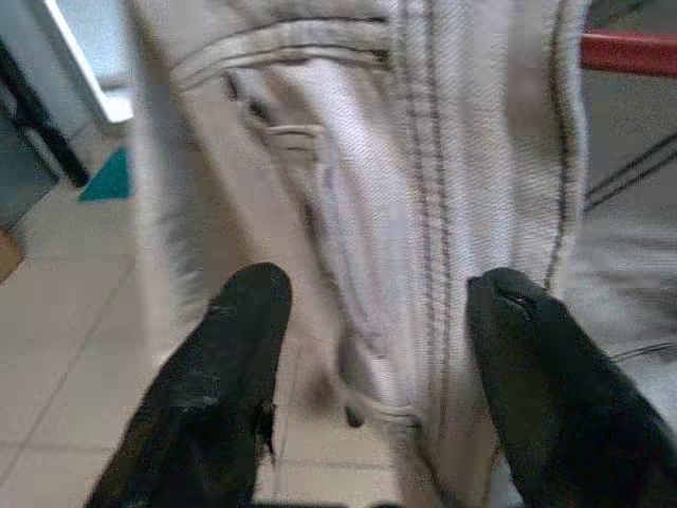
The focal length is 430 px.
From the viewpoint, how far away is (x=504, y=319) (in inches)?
3.11

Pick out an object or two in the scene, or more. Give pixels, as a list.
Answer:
- denim (424, 192)

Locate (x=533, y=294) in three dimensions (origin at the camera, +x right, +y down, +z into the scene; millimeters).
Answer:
(34, 7, 78)

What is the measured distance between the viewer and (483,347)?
85mm

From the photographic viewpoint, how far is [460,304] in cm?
10.7

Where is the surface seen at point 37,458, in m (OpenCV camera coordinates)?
(-0.638, 0.426, 0.893)

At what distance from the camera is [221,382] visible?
0.060 meters

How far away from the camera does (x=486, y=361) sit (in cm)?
8.4

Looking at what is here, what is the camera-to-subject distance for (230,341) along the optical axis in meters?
0.066

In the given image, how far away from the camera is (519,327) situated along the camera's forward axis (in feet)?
0.247

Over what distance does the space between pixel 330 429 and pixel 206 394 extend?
2.887ft

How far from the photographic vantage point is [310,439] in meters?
0.862
